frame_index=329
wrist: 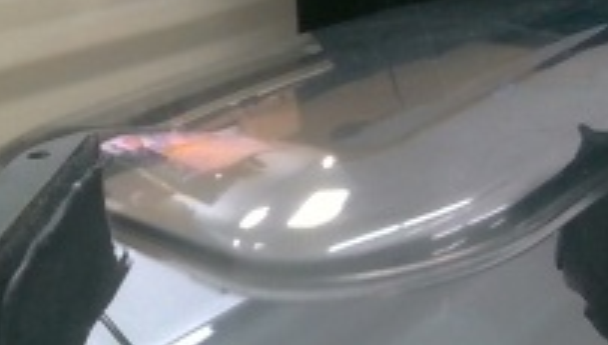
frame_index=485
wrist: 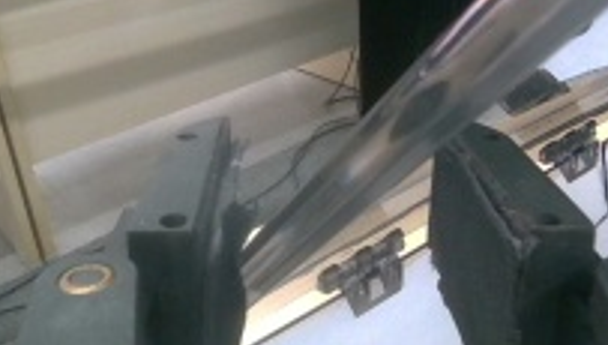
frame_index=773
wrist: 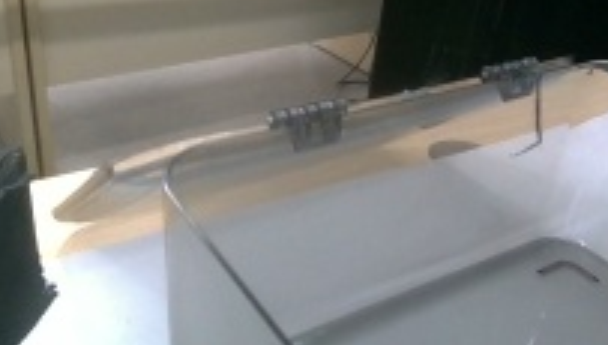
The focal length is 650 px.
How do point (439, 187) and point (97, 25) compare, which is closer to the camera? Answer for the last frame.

point (439, 187)

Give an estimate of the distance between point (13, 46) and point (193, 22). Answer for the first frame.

0.4 m

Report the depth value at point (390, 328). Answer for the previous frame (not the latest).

0.2 m

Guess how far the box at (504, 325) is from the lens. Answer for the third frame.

0.3 m

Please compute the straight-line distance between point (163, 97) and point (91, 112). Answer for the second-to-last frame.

0.2 m

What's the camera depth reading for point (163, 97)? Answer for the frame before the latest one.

1.5 m

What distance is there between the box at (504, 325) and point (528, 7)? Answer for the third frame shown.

1.3 m

